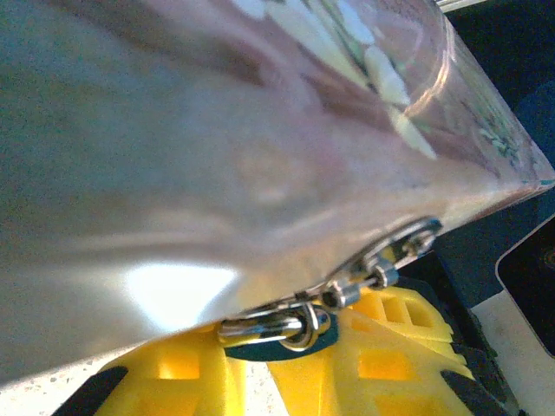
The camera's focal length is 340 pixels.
Not the pixel distance, the real one: how far is pixel column 336, row 361 from pixel column 145, row 360? Reply in plain English.
Answer: Straight line: 3.7 cm.
As seen in the photo, which lies farther from the camera: pixel column 492, row 28 or pixel column 376, row 399? Reply in plain English.
Answer: I'd go with pixel column 492, row 28.
How much distance separates the camera from pixel column 320, row 349? Reply in plain English.
Answer: Approximately 7.0 cm.
